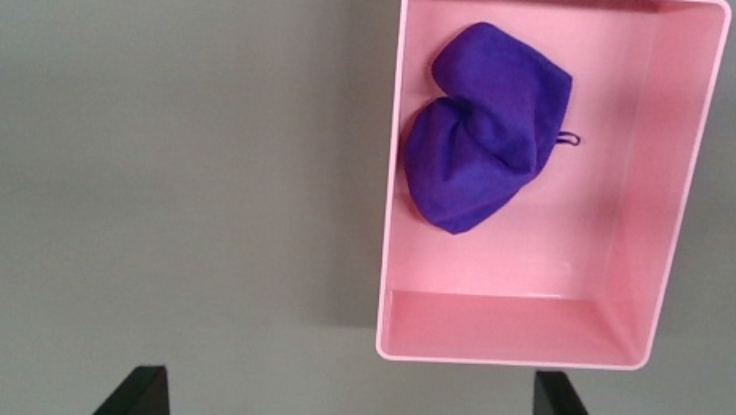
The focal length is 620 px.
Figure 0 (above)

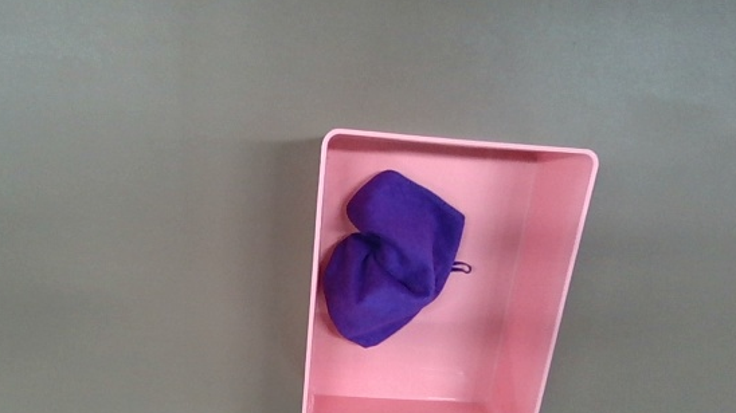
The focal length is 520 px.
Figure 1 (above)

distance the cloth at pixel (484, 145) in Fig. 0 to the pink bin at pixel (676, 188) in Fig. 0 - 16.0 centimeters
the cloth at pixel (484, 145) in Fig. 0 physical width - 16.3 centimeters
